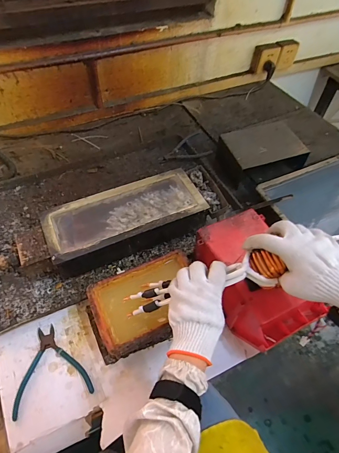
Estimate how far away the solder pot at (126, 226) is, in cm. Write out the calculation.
Opposite edges: (47, 249), (199, 191)
True size ≈ 36.5 cm
Size in the image = √((199 − 47)² + (249 − 191)²) = 163 px
Focal length ≈ 290 px
Depth = focal length × true size / size in the image = 290 × 36.5 / 163 = 64.9 cm
